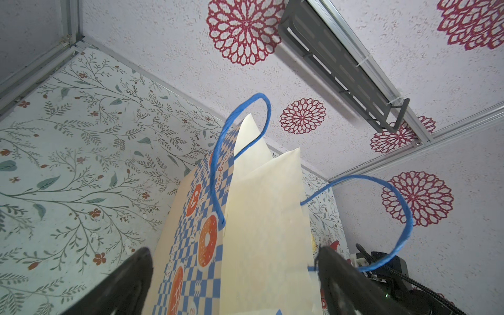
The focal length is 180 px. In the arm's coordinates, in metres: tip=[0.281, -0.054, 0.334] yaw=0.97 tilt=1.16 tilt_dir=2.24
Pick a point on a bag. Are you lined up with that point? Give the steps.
Bag: at (218, 264)
Spot straight below the gripper: (130, 279)
Offset right in the picture ~ 0.026 m
Offset up in the picture ~ 0.003 m
Picture right, in the arm's axes = (cos(yaw), sin(yaw)) = (cos(0.97), sin(0.97)) = (0.565, 0.825)
Picture up, in the arm's axes = (-sin(yaw), cos(yaw)) = (-0.825, 0.565)
Move = offset right * picture right + offset up * picture up = 0.026 * (0.565, 0.825) + 0.003 * (-0.825, 0.565) = (0.012, 0.023) m
Target = tip + move = (0.281, -0.054) + (0.012, 0.023) = (0.293, -0.031) m
Distance to move = sqrt(0.012**2 + 0.023**2) = 0.026 m
Lined up (within 0.02 m)? 0.026 >= 0.02, so no
